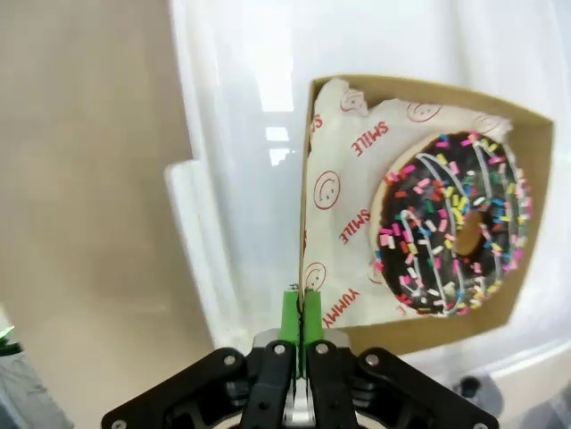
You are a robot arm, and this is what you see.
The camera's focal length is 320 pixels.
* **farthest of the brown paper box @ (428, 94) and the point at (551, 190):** the point at (551, 190)
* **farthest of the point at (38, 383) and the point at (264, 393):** the point at (38, 383)
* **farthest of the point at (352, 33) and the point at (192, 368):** the point at (352, 33)
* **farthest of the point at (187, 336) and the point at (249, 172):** the point at (187, 336)
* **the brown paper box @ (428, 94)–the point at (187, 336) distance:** 20.8 centimetres
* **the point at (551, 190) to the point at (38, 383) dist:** 49.4 centimetres
